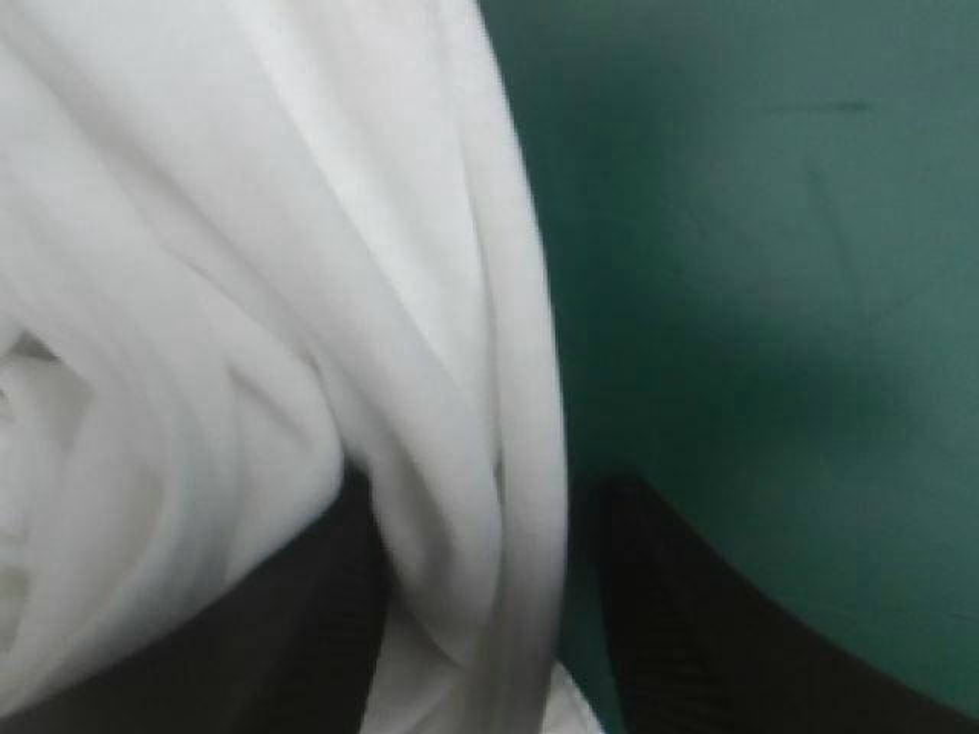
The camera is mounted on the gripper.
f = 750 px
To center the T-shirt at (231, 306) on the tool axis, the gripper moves four centimetres to the left and four centimetres up.
